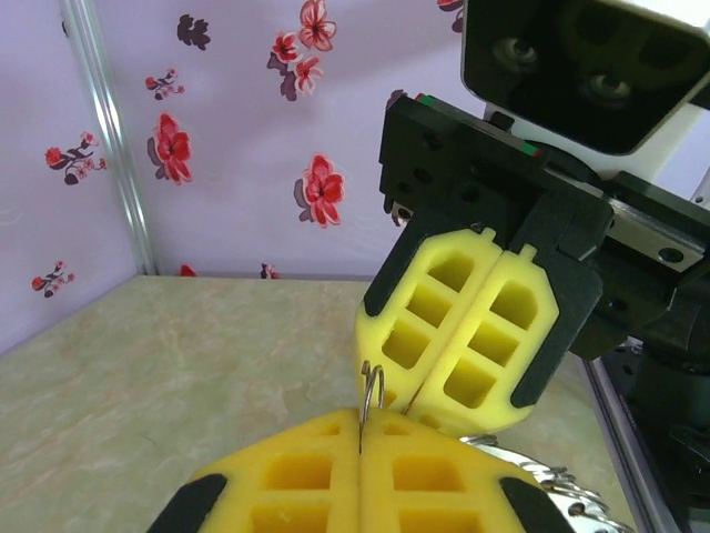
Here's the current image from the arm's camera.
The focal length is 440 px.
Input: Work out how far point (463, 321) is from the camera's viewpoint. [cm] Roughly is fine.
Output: 11cm
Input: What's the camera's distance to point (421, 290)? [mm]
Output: 116mm
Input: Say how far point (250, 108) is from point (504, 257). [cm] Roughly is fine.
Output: 66cm
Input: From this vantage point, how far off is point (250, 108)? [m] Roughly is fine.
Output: 0.69m
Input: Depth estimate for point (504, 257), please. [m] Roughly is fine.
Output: 0.11m
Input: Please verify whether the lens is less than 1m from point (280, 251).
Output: Yes
